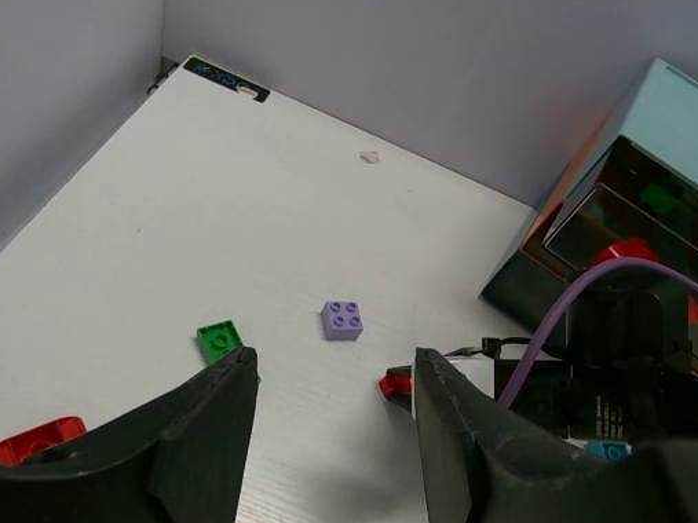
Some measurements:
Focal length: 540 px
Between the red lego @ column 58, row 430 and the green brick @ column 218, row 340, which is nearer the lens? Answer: the red lego
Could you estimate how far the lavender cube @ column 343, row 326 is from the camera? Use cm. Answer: about 50.5cm
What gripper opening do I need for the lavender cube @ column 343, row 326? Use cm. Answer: about 3.6cm
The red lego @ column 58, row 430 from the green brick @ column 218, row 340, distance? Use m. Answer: about 0.141m
